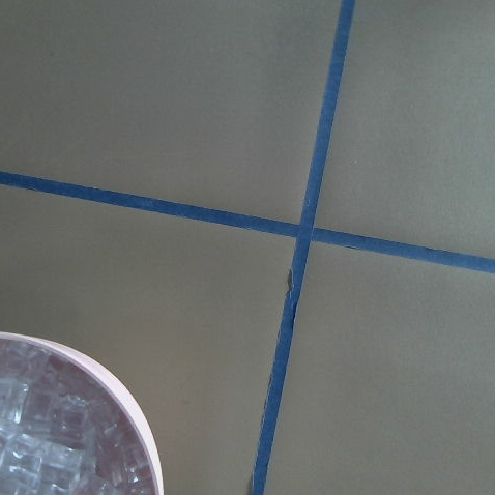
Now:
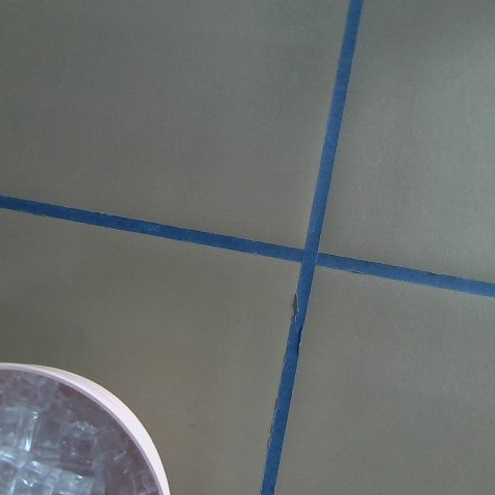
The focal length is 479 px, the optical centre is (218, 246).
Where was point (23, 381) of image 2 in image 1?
[13, 353]
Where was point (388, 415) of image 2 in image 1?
[384, 392]
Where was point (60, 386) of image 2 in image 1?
[51, 359]
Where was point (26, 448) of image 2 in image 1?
[16, 421]
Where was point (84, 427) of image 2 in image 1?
[75, 400]
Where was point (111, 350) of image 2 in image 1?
[104, 326]
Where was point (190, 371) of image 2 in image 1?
[183, 347]
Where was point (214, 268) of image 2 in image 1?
[209, 243]
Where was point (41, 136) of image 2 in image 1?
[34, 110]
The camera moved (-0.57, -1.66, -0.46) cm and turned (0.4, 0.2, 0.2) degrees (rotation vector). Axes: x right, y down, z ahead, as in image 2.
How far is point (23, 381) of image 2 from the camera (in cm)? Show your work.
Match in image 1: (13, 353)
Lens distortion: small
Without the rotation = (13, 353) rotated by (-0.4, -0.2, -0.2) degrees = (11, 357)
Disparity in y = 357 - 381 = -24 px
Pixels from centre = 357 - 246 = 111 px
Depth = (focal length * move down - pixels from centre * move ahead) / disparity = (479 * (-1.66) - 111 * (-0.46)) / (-24) = (-795.14 - (-51.06)) / (-24) = -744.08 / (-24) = 31.0 cm
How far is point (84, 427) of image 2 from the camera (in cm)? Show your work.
Match in image 1: (75, 400)
Lens distortion: small
Without the rotation = (75, 400) rotated by (-0.4, -0.2, -0.2) degrees = (73, 404)
Disparity in y = 404 - 427 = -23 px
Pixels from centre = 404 - 246 = 158 px
Depth = (focal length * move down - pixels from centre * move ahead) / disparity = (479 * (-1.66) - 158 * (-0.46)) / (-23) = (-795.14 - (-72.68)) / (-23) = -722.46 / (-23) = 31.4 cm
